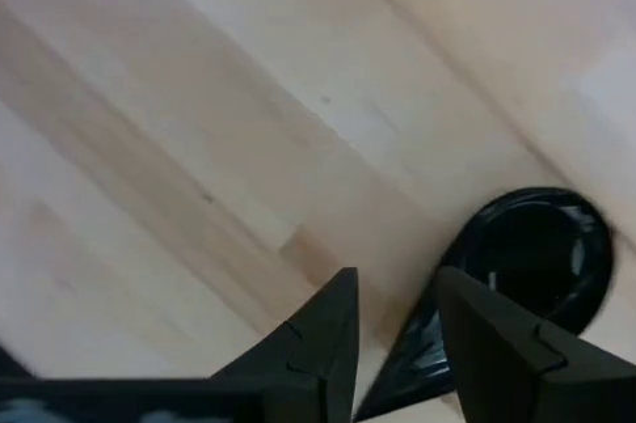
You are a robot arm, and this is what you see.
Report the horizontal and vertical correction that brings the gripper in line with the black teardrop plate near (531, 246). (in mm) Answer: right by 37, up by 3
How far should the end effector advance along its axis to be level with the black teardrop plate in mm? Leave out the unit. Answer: 19
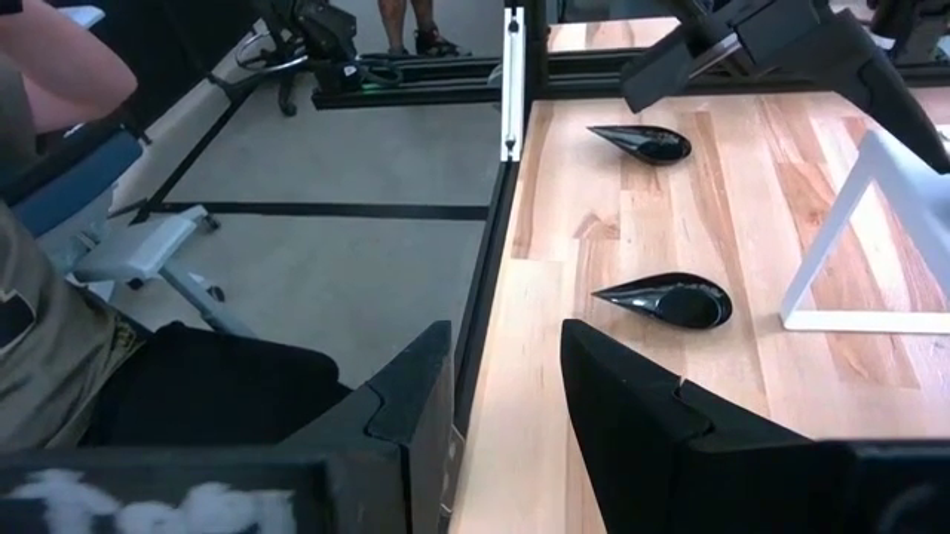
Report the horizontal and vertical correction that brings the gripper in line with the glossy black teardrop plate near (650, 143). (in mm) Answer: right by 154, up by 2
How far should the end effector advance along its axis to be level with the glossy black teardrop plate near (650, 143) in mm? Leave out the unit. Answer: 369
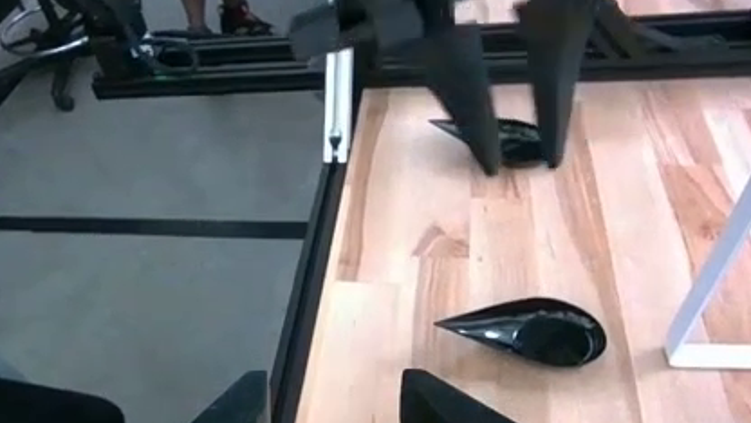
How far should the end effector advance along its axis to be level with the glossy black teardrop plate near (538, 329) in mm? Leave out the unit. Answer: 214
